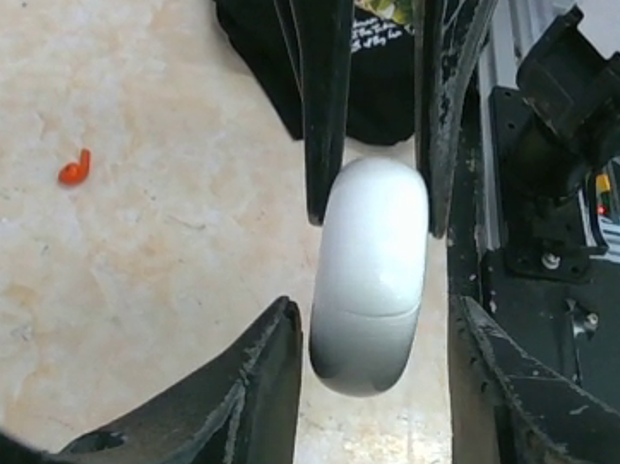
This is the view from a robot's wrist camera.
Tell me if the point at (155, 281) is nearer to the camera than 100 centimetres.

yes

